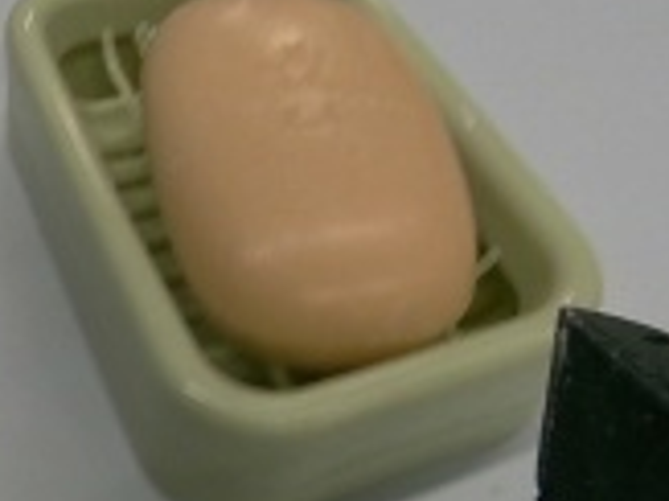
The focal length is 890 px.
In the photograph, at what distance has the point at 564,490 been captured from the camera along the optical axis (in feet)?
0.341

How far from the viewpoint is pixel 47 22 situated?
0.619 feet

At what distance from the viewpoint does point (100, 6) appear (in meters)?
0.197

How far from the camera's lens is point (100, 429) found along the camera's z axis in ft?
0.535

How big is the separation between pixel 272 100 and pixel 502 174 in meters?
0.048

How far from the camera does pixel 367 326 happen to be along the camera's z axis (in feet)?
0.509

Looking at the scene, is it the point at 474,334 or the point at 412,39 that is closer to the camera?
the point at 474,334

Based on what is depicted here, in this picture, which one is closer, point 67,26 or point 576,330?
point 576,330

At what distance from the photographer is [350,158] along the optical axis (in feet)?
0.536

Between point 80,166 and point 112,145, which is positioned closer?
point 80,166

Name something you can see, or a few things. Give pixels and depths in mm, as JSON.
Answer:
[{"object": "peach-pink oval soap bar", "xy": [305, 174], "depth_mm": 160}, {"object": "pale green soap dish", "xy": [318, 429], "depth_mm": 141}]

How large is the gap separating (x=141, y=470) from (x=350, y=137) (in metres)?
0.072

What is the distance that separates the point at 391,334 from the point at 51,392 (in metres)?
0.066

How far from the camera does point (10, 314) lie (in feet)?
0.574

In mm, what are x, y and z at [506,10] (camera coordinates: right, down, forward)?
(48, -69, 278)

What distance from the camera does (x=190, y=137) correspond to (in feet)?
0.538

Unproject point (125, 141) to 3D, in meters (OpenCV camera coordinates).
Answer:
(-0.045, -0.024, 0.190)

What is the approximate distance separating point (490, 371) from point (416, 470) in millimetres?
27
